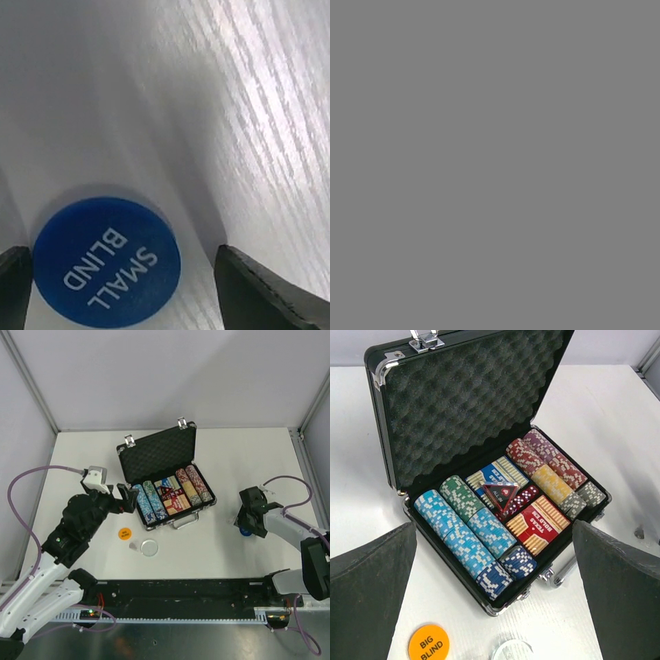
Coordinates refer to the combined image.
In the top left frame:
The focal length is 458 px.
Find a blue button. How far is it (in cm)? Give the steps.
Location: (106, 263)
Edge pixels: (34, 262), (181, 262)
Span in the image = 181 - 34 = 147 px
Real span ≈ 4.8 cm
Distance from the camera = focal length · real span / span in the image = 458 · 4.8 / 147 = 15.0 cm
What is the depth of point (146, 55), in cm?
12.5
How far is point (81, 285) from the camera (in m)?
0.152
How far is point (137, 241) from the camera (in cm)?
14.5
